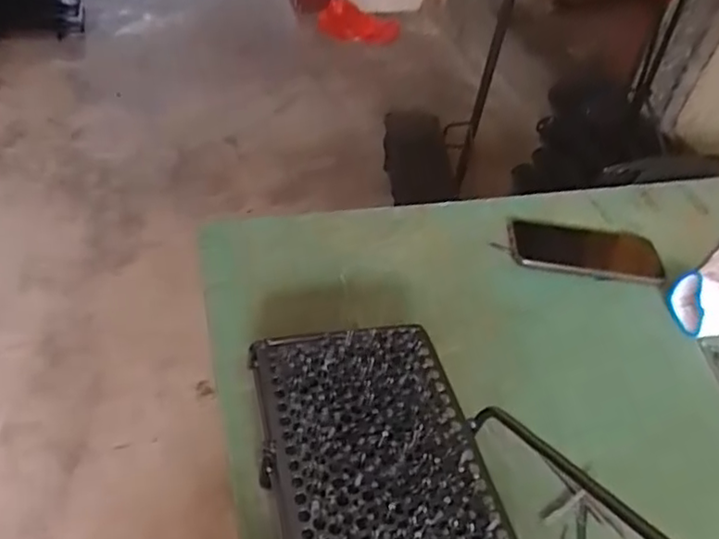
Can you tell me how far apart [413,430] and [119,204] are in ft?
4.21

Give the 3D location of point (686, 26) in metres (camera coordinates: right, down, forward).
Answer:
(0.718, -0.536, 1.449)

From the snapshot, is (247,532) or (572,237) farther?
(572,237)

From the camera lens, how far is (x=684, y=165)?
87.6 centimetres

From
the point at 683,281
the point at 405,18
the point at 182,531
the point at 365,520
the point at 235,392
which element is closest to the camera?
the point at 365,520

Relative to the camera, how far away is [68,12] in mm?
2317

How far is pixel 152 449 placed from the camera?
1.14 metres

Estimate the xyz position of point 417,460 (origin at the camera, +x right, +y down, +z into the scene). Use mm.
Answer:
(39, 130, 433)

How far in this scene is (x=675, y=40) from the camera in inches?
58.21

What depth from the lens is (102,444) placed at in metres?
1.16

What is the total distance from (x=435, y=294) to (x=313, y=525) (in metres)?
0.32

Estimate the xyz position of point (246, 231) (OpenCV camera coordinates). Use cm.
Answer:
(-11.9, -4.1, 66.4)

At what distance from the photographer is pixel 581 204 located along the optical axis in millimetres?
799

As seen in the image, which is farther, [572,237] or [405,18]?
[405,18]

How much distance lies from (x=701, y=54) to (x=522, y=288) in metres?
1.01

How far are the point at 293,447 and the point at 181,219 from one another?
1184 mm

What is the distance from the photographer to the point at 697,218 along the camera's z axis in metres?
0.82

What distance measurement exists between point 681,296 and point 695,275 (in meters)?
0.03

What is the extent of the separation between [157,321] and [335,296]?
77.7 cm

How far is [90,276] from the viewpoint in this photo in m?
1.46

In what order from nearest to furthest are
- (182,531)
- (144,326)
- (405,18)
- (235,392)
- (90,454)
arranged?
(235,392)
(182,531)
(90,454)
(144,326)
(405,18)

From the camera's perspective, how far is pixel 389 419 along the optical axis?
454 millimetres
